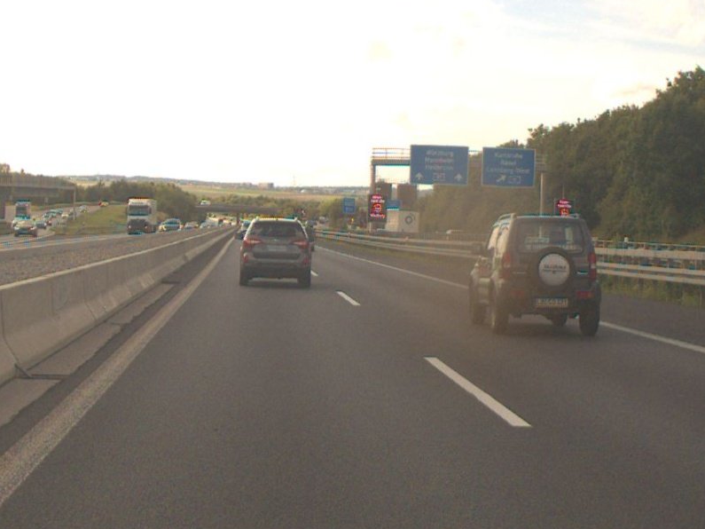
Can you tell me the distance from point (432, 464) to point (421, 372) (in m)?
6.20

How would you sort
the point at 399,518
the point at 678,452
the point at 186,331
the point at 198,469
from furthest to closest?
the point at 186,331 > the point at 678,452 > the point at 198,469 > the point at 399,518

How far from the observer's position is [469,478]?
8813mm

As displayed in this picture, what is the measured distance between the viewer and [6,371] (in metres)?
13.7

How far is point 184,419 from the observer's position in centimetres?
1141

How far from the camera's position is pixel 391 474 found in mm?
9082

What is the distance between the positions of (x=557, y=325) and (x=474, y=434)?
9.79 metres

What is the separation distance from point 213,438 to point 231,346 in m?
8.09

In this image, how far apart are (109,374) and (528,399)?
4456 mm

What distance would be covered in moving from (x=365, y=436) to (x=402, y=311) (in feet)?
54.4

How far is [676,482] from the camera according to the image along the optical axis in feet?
29.5

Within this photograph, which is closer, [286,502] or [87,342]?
[286,502]

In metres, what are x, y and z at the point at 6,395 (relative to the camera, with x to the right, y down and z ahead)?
(-3.19, 1.15, 13.18)

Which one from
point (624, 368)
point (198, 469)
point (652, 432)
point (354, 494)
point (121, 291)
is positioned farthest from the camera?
point (121, 291)

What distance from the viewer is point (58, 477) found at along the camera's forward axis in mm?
8792

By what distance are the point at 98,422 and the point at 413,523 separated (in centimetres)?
443

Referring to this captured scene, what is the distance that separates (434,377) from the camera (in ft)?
49.7

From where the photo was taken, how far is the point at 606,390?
14129mm

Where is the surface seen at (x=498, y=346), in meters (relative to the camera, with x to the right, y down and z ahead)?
(1.96, 1.05, 19.39)

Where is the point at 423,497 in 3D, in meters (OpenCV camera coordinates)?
(0.41, 1.28, 8.32)

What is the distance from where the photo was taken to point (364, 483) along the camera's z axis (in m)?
8.75

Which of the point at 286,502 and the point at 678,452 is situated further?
the point at 678,452

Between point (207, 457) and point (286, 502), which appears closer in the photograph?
point (286, 502)
